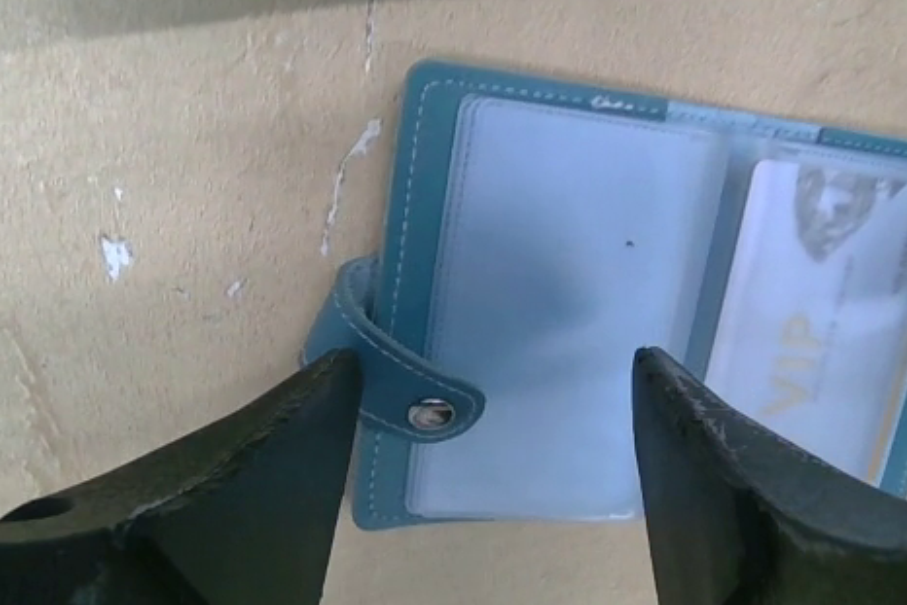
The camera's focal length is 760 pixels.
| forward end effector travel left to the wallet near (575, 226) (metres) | 0.029 |
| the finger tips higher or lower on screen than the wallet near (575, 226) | lower |
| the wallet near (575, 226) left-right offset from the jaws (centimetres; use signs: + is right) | 1.7 |
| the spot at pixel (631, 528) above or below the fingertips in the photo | below |
